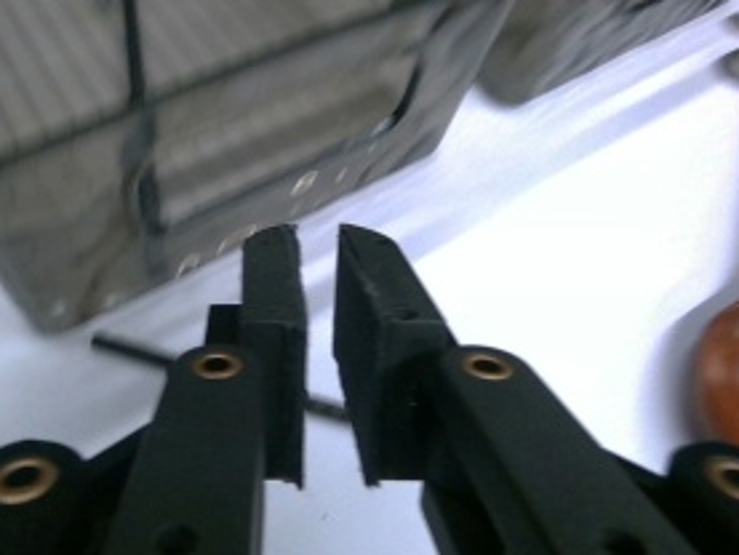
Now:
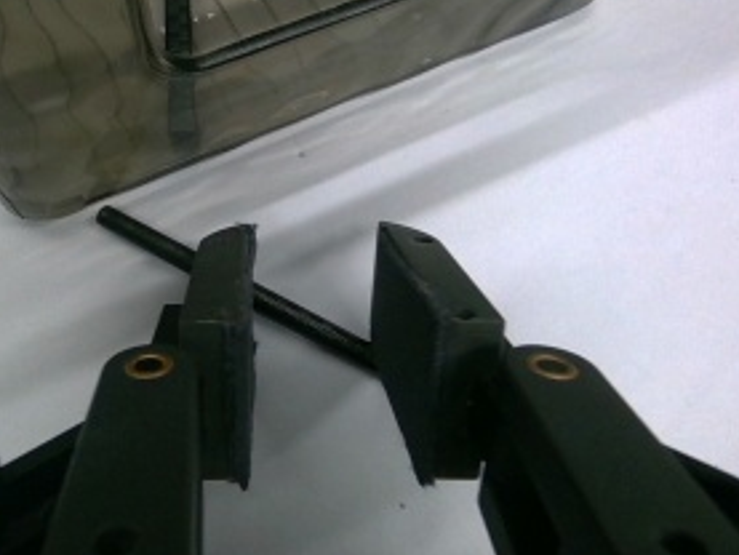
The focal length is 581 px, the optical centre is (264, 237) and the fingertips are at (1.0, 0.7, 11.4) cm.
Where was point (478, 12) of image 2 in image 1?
[355, 167]
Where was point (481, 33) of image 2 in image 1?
[360, 178]
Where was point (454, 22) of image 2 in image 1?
[344, 173]
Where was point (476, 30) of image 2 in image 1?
[357, 177]
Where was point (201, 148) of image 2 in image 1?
[167, 275]
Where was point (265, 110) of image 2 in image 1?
[213, 245]
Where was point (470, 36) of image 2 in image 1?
[353, 181]
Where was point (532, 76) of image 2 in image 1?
[400, 204]
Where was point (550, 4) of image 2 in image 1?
[406, 155]
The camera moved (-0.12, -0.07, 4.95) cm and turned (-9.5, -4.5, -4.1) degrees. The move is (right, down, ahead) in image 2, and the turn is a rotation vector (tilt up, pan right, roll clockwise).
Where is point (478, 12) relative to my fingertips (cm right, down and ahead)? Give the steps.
Same point in image 1: (355, 167)
Lens distortion: small
Without the rotation = (355, 167) rotated by (9.5, 4.5, 4.1) degrees = (415, 73)
Shift in x = 415 - 478 = -63 px
Pixels from centre = 415 - 264 = 151 px
Depth = (focal length * move right - pixels from centre * move ahead) / shift = (581 * (-0.12) - 151 * 4.95) / (-63) = (-69.72 - 747.45) / (-63) = -817.17 / (-63) = 13.0 cm
Right of the camera = (x - centre x) * depth / focal length = (478 - 264) * 13.0 / 581 = 4.8 cm
Down from the camera = (y - centre y) * depth / focal length = (12 - 237) * 13.0 / 581 = -5.0 cm
From the fingertips = (right, down, depth) - fingertips = (4.8, -5.0, 13.0) - (1.0, 0.7, 11.4) = (3.8, -5.7, 1.6) cm
Would closing now pinch that exact spot? no
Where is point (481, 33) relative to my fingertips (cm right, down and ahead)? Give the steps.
Same point in image 1: (360, 178)
Lens distortion: small
Without the rotation = (360, 178) rotated by (9.5, 4.5, 4.1) degrees = (419, 85)
Shift in x = 419 - 481 = -62 px
Pixels from centre = 419 - 264 = 155 px
Depth = (focal length * move right - pixels from centre * move ahead) / shift = (581 * (-0.12) - 155 * 4.95) / (-62) = (-69.72 - 767.25) / (-62) = -836.97 / (-62) = 13.5 cm
Right of the camera = (x - centre x) * depth / focal length = (481 - 264) * 13.5 / 581 = 5.0 cm
Down from the camera = (y - centre y) * depth / focal length = (33 - 237) * 13.5 / 581 = -4.7 cm
From the fingertips = (right, down, depth) - fingertips = (5.0, -4.7, 13.5) - (1.0, 0.7, 11.4) = (4.0, -5.4, 2.1) cm
Would closing now pinch that exact spot? no
